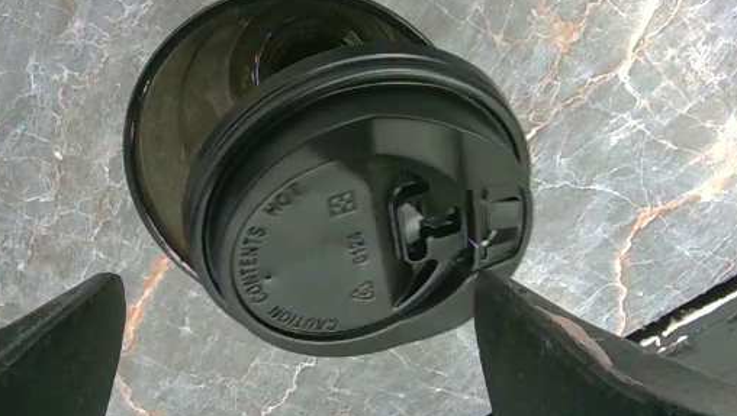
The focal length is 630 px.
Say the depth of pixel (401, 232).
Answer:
145 mm
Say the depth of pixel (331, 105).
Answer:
130 mm
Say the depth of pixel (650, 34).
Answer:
239 mm
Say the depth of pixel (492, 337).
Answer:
135 mm
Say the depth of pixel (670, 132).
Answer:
256 mm
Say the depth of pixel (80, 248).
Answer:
273 mm
